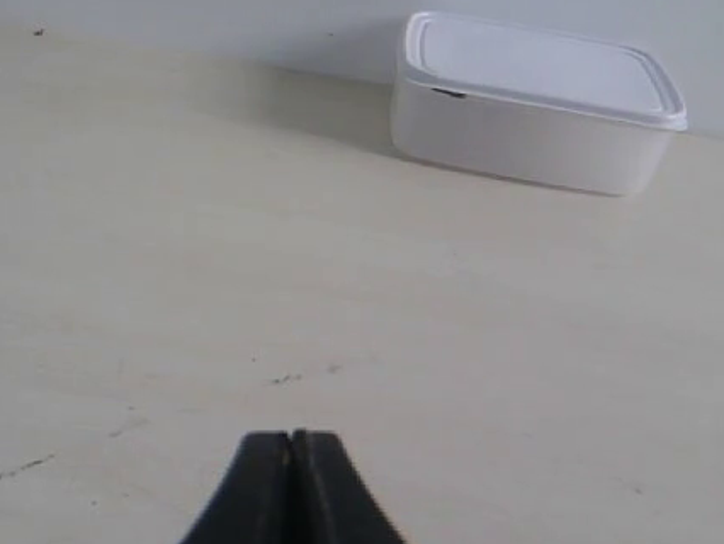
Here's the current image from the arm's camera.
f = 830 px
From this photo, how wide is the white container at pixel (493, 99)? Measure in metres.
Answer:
approx. 0.174 metres
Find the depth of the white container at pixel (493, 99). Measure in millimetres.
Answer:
approx. 514 millimetres
